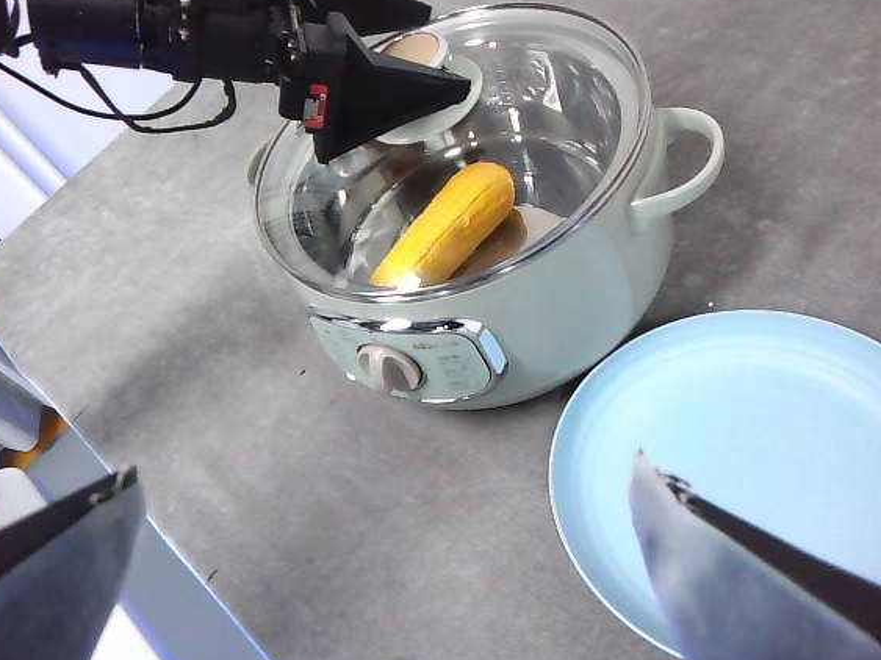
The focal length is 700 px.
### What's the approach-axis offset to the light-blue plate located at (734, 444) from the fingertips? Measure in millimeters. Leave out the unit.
230

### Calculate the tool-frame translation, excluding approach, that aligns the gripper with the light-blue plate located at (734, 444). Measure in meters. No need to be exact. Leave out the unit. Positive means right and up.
(+0.19, -0.12)

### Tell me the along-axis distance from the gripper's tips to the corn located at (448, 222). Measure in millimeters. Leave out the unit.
336

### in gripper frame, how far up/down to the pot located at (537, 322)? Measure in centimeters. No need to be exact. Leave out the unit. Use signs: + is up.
-5

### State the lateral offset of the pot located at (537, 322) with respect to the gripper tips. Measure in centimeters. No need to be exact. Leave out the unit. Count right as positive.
+8

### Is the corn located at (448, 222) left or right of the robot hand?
right

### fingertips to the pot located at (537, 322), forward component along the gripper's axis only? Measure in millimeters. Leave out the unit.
246

